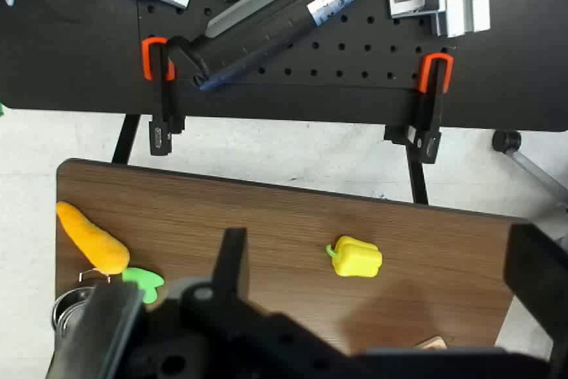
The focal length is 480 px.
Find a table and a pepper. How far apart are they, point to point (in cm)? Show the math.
Table: pixel (286, 216), depth ≈ 61.2 cm
Pepper: pixel (356, 257), depth ≈ 59.4 cm
Offset across the image ≈ 10.1 cm
Depth offset = 61.2 - 59.4 = 1.8 cm
Total distance = sqrt(offset across the image^2 + depth offset^2) = sqrt(10.1^2 + 1.8^2) = 10.3 cm
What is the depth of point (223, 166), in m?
1.314
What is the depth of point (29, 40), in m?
0.448
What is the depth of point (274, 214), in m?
0.609
